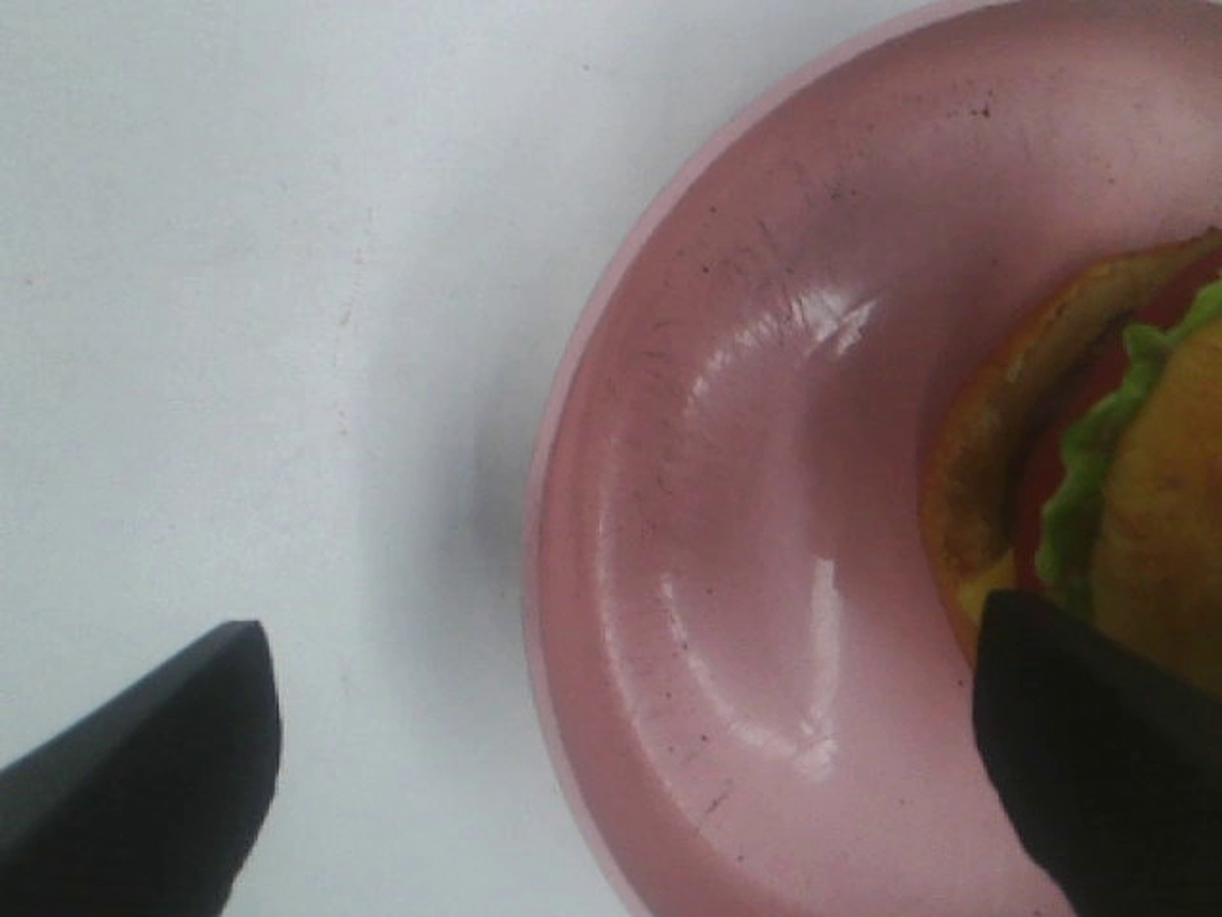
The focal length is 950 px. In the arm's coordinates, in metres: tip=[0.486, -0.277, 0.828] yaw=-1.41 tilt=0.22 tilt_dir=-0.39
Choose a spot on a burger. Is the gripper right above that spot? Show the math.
Burger: pixel (1127, 480)
Going straight down, the gripper lands at: (564, 524)
Error right in the picture ≈ 0.070 m
Error up in the picture ≈ 0.022 m
Picture right, in the arm's axes = (cos(yaw), sin(yaw)) = (cos(-1.41), sin(-1.41)) = (0.160, -0.987)
Picture up, in the arm's axes = (-sin(yaw), cos(yaw)) = (0.987, 0.160)
Move = error right * picture right + error up * picture up = 0.070 * (0.160, -0.987) + 0.022 * (0.987, 0.160) = (0.033, -0.066) m
Target = tip + move = (0.486, -0.277) + (0.033, -0.066) = (0.519, -0.343) m
Distance to move = sqrt(0.033^2 + (-0.066)^2) = 0.074 m
Lined up (within 0.02 m)? 0.074 >= 0.02, so no
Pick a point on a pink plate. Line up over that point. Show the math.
Pink plate: pixel (726, 537)
Going straight down, the gripper lands at: (564, 524)
Error right in the picture ≈ 0.033 m
Error up in the picture ≈ -0.004 m
Picture right, in the arm's axes = (cos(yaw), sin(yaw)) = (cos(-1.41), sin(-1.41)) = (0.160, -0.987)
Picture up, in the arm's axes = (-sin(yaw), cos(yaw)) = (0.987, 0.160)
Move = error right * picture right + error up * picture up = 0.033 * (0.160, -0.987) + (-0.004) * (0.987, 0.160) = (0.001, -0.033) m
Target = tip + move = (0.486, -0.277) + (0.001, -0.033) = (0.487, -0.310) m
Distance to move = sqrt(0.001^2 + (-0.033)^2) = 0.033 m
Lined up before moving (within 0.02 m)? 0.033 >= 0.02, so no
